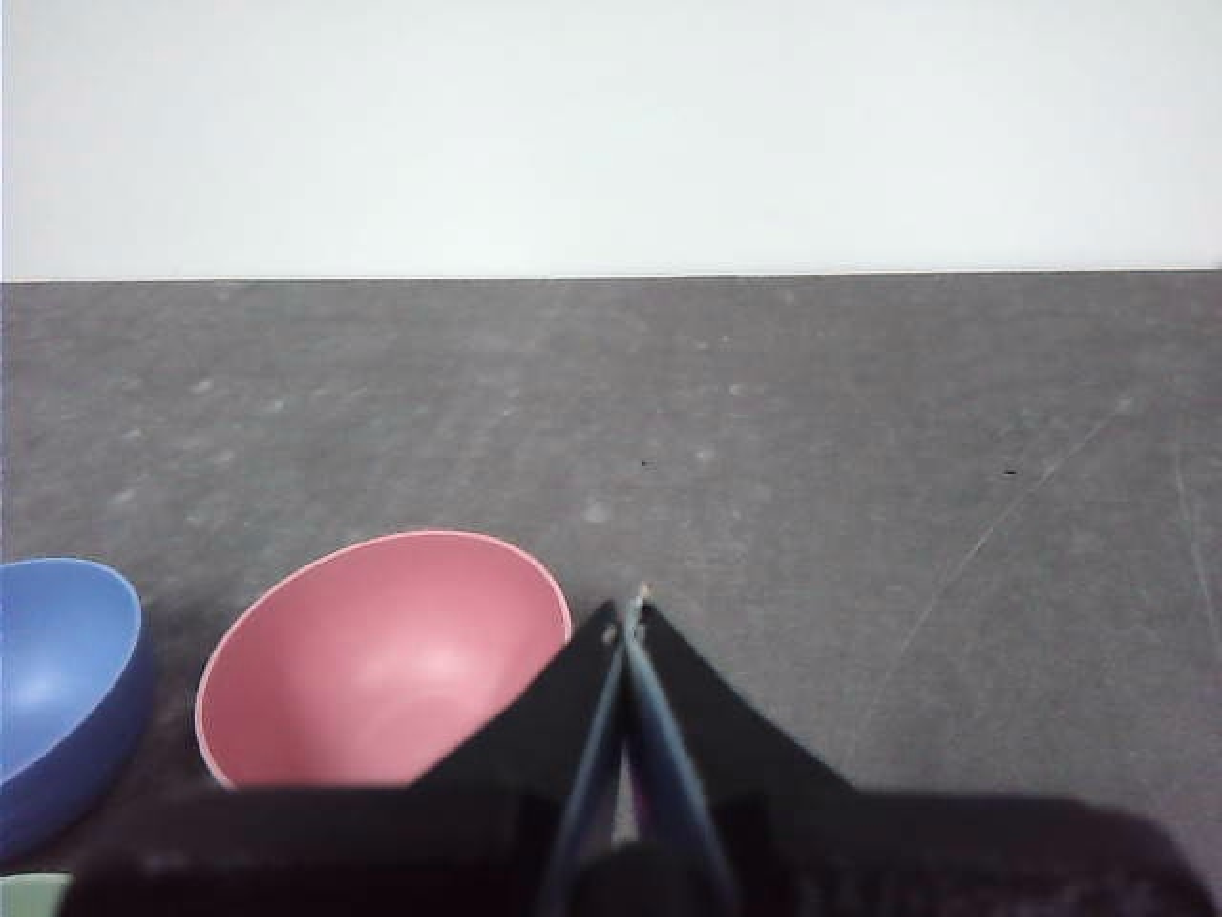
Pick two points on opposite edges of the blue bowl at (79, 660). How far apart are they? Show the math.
True size ≈ 11.8 cm
Opposite edges: (76, 560), (76, 814)
Size in pixels = 814 - 560 = 254 px
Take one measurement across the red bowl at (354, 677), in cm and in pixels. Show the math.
True size ≈ 14.8 cm
Opposite edges: (220, 781), (514, 548)
Size in pixels = √((514 - 220)² + (781 - 548)²) = 375 px
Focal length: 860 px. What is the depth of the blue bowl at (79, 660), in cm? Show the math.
Depth = focal length · true size / size in pixels = 860 · 11.8 / 254 = 40.0 cm
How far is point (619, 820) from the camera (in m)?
0.302
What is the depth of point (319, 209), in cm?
81.4
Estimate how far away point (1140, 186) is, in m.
0.710
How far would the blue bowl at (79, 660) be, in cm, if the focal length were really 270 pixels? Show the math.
Depth = focal length · true size / size in pixels = 270 · 11.8 / 254 = 12.5 cm
